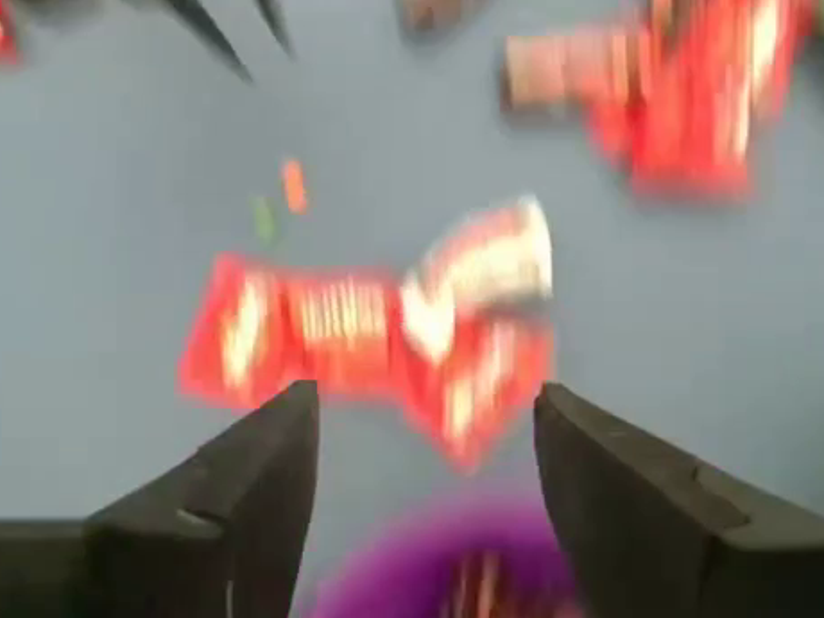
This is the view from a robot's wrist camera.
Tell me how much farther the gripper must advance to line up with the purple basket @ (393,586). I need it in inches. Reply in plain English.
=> The forward distance from the fingertips along the gripper's axis to the purple basket @ (393,586) is 5.7 inches.
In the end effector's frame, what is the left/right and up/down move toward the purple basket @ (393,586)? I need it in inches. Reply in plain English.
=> Aligning the claw with the purple basket @ (393,586) in the tool frame takes 0.1 inches left and 7.9 inches down.
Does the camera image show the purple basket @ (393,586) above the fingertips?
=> No.
